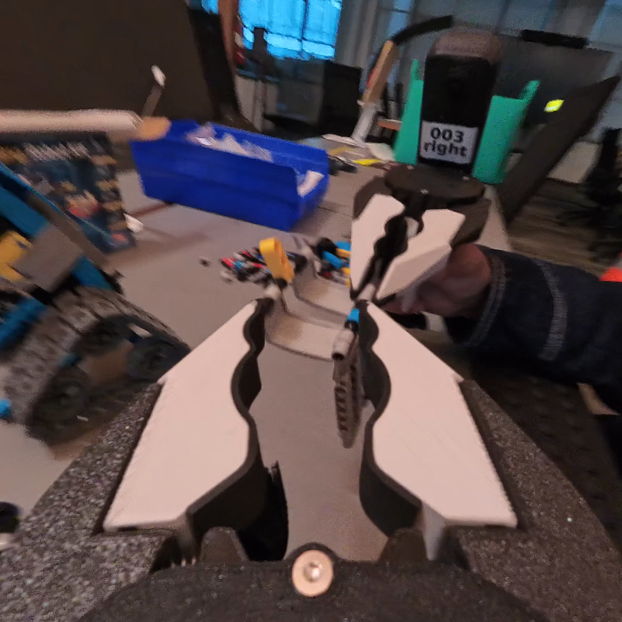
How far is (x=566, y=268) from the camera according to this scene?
1.093 ft

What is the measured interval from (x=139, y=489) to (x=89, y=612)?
0.021 m

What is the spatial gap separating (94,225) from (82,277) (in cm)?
22.8

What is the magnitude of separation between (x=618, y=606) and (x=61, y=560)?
84mm

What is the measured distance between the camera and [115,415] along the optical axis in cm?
25.0

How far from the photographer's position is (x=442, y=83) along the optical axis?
246mm

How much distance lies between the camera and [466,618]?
4.3 centimetres

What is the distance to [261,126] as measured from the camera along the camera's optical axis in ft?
13.382

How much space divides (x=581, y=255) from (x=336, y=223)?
11.490 feet

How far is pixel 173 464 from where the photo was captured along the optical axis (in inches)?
2.74

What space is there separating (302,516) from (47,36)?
49.6 centimetres

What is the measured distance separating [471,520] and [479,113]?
0.267 metres

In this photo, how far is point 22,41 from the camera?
36.4 centimetres

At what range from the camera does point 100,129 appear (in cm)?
41.1

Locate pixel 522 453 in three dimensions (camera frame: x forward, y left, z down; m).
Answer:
(0.071, -0.044, 0.030)

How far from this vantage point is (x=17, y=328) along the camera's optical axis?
279 mm

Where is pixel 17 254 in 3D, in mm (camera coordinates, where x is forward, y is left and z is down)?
(204, 161, -30)

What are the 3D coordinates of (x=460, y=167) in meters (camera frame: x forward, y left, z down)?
(0.288, -0.116, -0.110)
